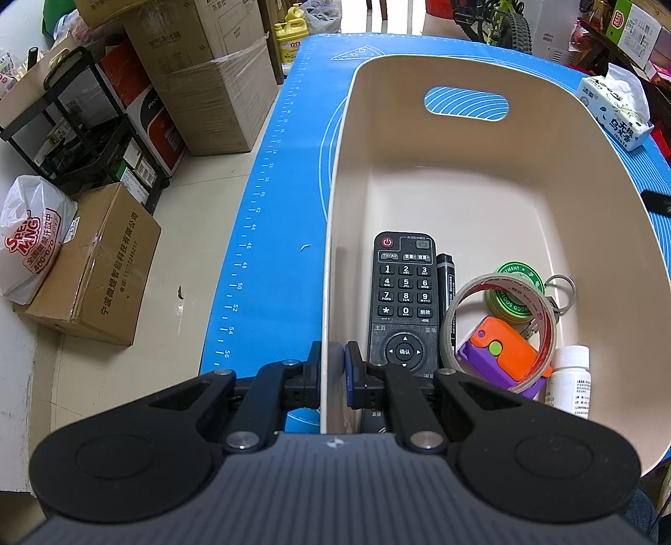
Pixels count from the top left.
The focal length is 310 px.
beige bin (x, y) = (461, 138)
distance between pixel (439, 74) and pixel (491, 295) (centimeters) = 18.5
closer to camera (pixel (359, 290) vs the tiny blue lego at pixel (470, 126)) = No tiny blue lego in view.
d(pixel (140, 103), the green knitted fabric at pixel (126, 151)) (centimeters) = No green knitted fabric in this image.
